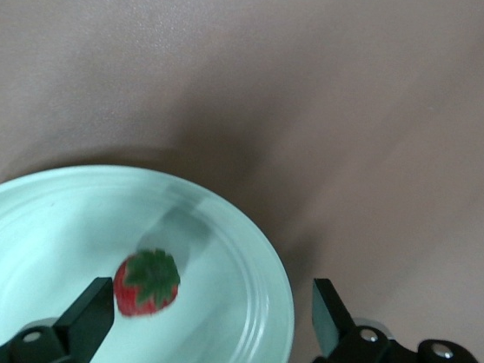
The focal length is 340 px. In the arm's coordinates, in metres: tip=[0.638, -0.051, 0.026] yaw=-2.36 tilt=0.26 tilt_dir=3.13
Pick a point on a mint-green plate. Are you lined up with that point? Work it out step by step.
Mint-green plate: at (43, 233)
Going straight down, the gripper lands at: (208, 257)
Error right in the picture ≈ -0.083 m
Error up in the picture ≈ 0.024 m
Picture right, in the arm's axes = (cos(yaw), sin(yaw)) = (cos(-2.36), sin(-2.36)) = (-0.710, -0.704)
Picture up, in the arm's axes = (-sin(yaw), cos(yaw)) = (0.704, -0.710)
Move = error right × picture right + error up × picture up = -0.083 × (-0.710, -0.704) + 0.024 × (0.704, -0.710) = (0.076, 0.041) m
New position = tip + move = (0.638, -0.051) + (0.076, 0.041) = (0.714, -0.010) m
Distance to move = √(0.076² + 0.041²) = 0.086 m
Lined up (within 0.02 m)? 0.086 ≥ 0.02, so no
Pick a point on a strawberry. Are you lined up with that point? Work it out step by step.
Strawberry: at (147, 280)
Going straight down, the gripper lands at: (208, 257)
Error right in the picture ≈ -0.033 m
Error up in the picture ≈ 0.003 m
Picture right, in the arm's axes = (cos(yaw), sin(yaw)) = (cos(-2.36), sin(-2.36)) = (-0.710, -0.704)
Picture up, in the arm's axes = (-sin(yaw), cos(yaw)) = (0.704, -0.710)
Move = error right × picture right + error up × picture up = -0.033 × (-0.710, -0.704) + 0.003 × (0.704, -0.710) = (0.026, 0.021) m
New position = tip + move = (0.638, -0.051) + (0.026, 0.021) = (0.664, -0.030) m
Distance to move = √(0.026² + 0.021²) = 0.033 m
Lined up (within 0.02 m)? 0.033 ≥ 0.02, so no
